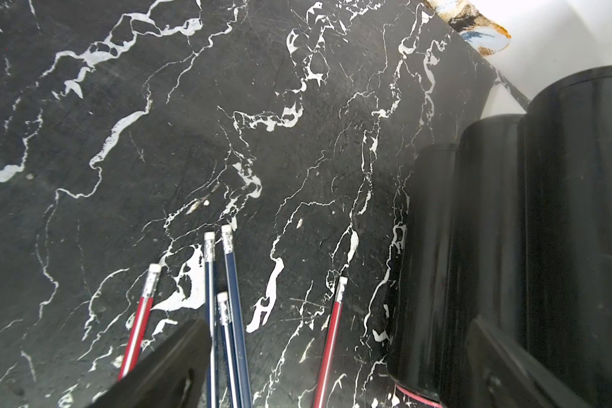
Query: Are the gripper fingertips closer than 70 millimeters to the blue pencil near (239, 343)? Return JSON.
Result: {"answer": false}
